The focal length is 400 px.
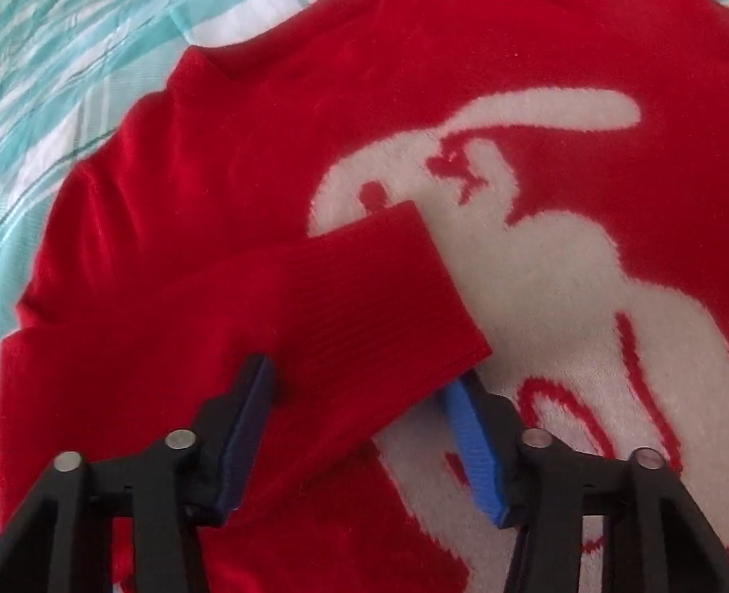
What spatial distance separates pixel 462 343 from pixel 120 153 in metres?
0.180

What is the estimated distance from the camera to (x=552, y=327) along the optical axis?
10.5 cm

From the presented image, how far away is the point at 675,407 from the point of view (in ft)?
0.281

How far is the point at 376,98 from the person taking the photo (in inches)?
6.01

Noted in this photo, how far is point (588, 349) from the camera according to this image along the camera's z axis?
0.327 ft

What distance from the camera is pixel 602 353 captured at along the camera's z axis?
0.319ft

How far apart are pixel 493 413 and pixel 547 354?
0.092ft

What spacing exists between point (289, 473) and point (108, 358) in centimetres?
8.2

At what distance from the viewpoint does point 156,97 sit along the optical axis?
0.172 meters

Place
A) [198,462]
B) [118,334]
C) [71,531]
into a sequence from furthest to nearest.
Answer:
[118,334] → [198,462] → [71,531]

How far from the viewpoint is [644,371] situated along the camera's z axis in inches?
3.63

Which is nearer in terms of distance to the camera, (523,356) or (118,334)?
(523,356)

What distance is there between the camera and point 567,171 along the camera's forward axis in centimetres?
11.9

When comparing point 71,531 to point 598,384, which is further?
point 598,384

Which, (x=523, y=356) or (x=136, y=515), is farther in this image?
(x=523, y=356)

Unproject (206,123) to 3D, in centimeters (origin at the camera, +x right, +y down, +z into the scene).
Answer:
(-7.4, -7.9, 16.3)

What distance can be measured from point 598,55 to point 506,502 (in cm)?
18.2

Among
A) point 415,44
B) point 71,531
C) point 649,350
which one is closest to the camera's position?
point 71,531

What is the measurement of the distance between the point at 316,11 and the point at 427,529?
0.816 feet

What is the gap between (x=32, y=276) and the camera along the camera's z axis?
0.516 ft

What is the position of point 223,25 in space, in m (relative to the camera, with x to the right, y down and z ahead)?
(-0.095, -0.180, 0.209)

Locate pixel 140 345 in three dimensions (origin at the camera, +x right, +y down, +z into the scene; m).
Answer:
(-0.082, 0.020, 0.130)

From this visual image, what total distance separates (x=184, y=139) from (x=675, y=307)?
8.12 inches
